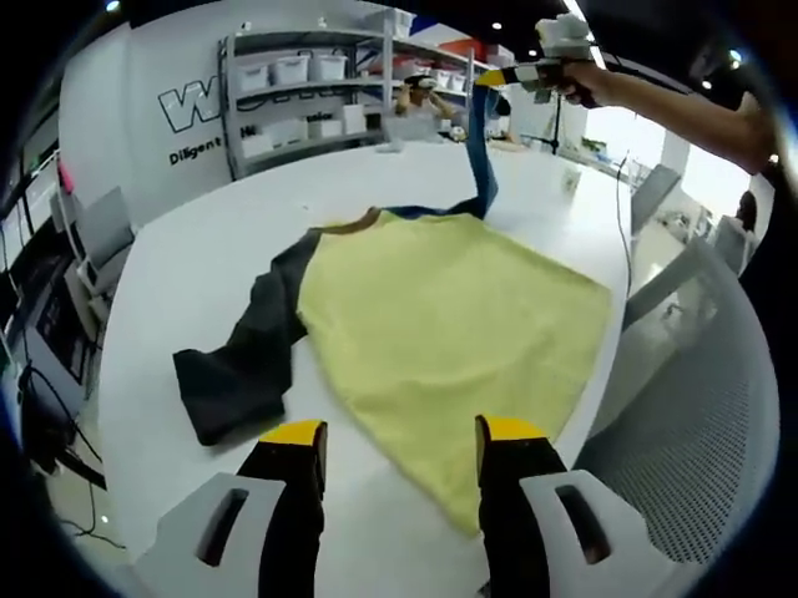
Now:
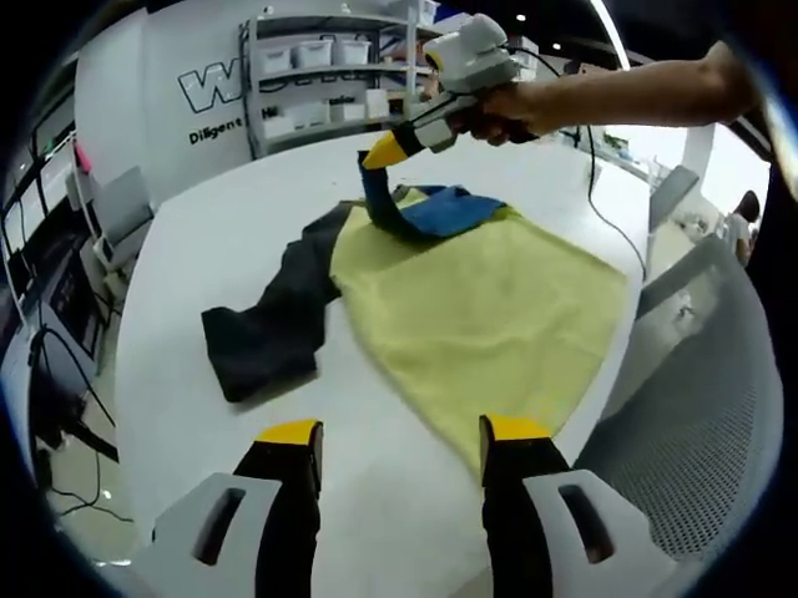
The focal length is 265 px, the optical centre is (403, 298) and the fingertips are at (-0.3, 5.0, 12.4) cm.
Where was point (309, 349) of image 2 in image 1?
[276, 392]
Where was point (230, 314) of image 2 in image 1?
[199, 356]
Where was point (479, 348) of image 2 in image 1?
[452, 383]
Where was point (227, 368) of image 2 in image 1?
[199, 410]
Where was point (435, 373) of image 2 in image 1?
[406, 415]
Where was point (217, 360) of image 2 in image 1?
[190, 402]
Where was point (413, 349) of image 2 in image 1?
[382, 390]
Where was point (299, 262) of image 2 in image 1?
[267, 297]
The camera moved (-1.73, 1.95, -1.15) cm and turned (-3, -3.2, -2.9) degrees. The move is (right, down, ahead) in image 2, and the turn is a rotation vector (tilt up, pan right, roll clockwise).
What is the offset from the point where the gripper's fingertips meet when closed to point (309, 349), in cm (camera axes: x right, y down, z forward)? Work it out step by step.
In image 1: (276, 392)
Lens distortion: too large to triangulate
Depth ≈ 21.6 cm
Right of the camera ≈ -8.2 cm
Down from the camera ≈ 4.4 cm
Offset = (right, down, depth) − fingertips = (-8.2, 4.4, 21.6) − (-0.3, 5.0, 12.4) = (-7.9, -0.6, 9.2) cm
Is that point where the fingertips would close? no
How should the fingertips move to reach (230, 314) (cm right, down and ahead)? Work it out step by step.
In image 1: (199, 356)
Lens distortion: too large to triangulate
Depth ≈ 21.8 cm
Right of the camera ≈ -16.9 cm
Down from the camera ≈ 1.6 cm
Offset = (right, down, depth) − fingertips = (-16.9, 1.6, 21.8) − (-0.3, 5.0, 12.4) = (-16.6, -3.4, 9.4) cm
Is that point where the fingertips would close? no
